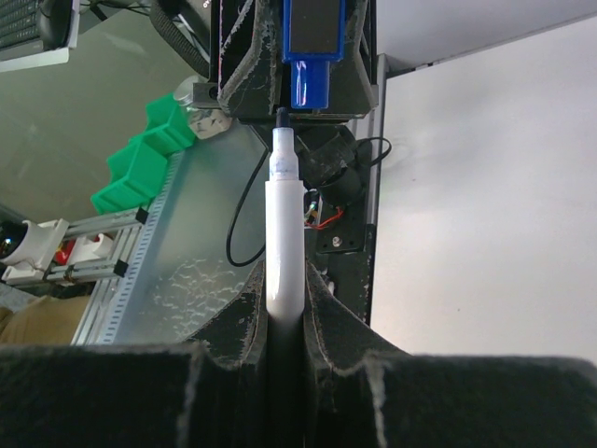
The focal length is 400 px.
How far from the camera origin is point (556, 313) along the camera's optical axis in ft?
1.319

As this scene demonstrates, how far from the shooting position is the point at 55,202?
1.960 meters

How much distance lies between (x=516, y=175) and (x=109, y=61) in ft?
4.539

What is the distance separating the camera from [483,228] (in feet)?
1.590

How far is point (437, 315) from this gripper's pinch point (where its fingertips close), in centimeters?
35.7

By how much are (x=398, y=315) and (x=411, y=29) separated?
49.5 centimetres

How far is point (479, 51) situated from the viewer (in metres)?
0.635

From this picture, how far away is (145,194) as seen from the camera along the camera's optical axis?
84.6cm

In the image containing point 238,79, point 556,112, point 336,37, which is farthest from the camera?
point 556,112

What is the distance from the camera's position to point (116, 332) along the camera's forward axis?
2.314ft

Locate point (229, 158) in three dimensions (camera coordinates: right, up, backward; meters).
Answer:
(-0.141, 0.133, -0.813)

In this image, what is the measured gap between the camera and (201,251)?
27.70 inches

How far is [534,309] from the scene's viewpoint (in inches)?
16.25

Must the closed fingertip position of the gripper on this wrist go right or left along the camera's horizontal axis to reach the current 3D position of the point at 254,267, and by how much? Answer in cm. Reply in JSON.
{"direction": "left", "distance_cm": 6.4}

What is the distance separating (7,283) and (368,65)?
3.586 ft

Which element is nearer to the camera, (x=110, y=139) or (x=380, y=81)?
(x=380, y=81)

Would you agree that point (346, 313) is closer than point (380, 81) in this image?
Yes

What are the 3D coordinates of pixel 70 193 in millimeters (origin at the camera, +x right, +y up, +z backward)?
(-1102, 146, -1908)

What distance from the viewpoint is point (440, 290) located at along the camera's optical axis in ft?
1.542

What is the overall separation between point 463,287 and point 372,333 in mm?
416

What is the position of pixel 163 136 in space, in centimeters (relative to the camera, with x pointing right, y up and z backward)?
(-29.4, 19.0, -86.8)

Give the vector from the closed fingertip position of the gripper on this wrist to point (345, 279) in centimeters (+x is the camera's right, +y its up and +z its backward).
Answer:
(6.7, -5.7, -38.7)

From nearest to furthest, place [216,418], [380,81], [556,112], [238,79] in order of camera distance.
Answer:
1. [216,418]
2. [238,79]
3. [556,112]
4. [380,81]

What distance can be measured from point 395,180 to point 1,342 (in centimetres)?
95.7

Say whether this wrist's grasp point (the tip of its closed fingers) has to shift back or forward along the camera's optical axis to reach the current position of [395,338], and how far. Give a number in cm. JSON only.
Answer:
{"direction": "forward", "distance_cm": 31.7}

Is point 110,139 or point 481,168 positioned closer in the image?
point 481,168

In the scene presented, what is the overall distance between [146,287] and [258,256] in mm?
246
